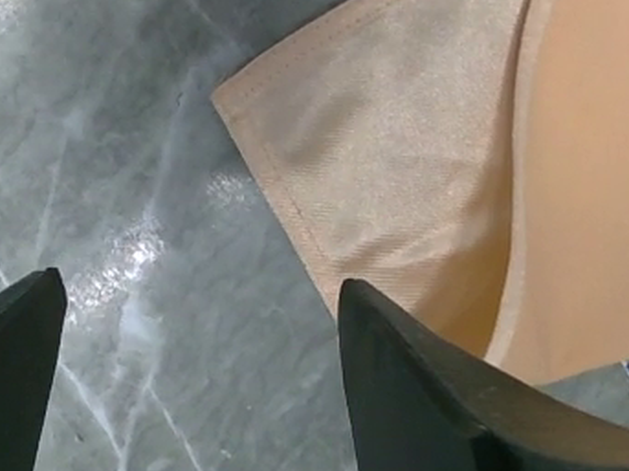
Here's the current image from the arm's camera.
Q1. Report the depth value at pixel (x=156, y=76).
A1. 7.5 inches from the camera.

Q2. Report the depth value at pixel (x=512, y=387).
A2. 3.7 inches from the camera.

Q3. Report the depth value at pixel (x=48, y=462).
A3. 9.2 inches from the camera.

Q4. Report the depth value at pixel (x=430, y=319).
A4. 9.6 inches from the camera.

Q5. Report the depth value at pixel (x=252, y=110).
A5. 7.9 inches from the camera.

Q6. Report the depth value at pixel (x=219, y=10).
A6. 7.4 inches from the camera.

